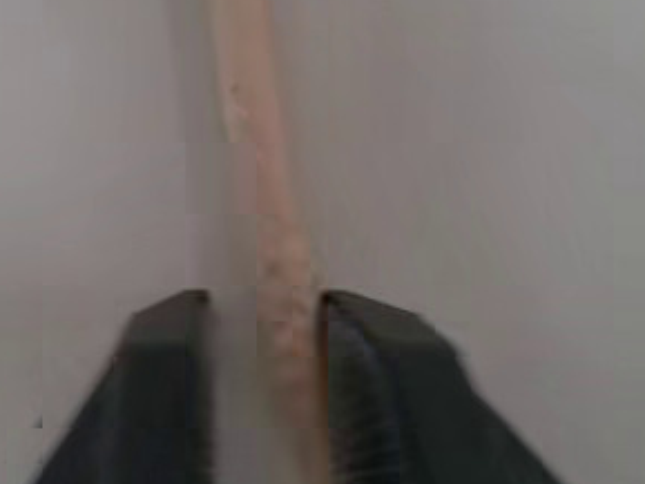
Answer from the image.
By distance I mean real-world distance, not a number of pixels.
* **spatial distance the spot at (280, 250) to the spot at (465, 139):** 1.1in
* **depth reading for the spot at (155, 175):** 4.1in
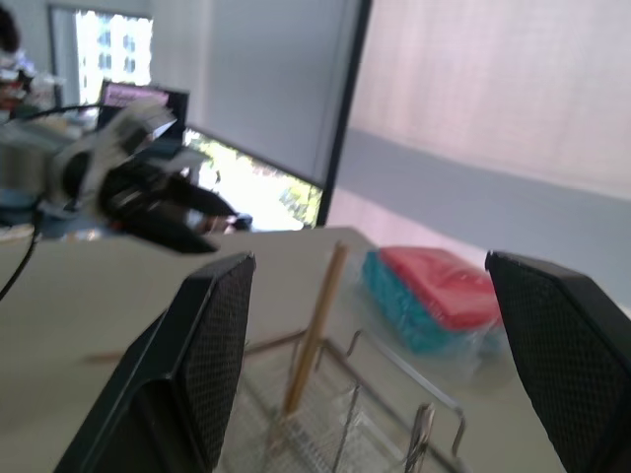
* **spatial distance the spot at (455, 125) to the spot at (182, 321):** 38.2in
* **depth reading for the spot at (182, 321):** 2.6in
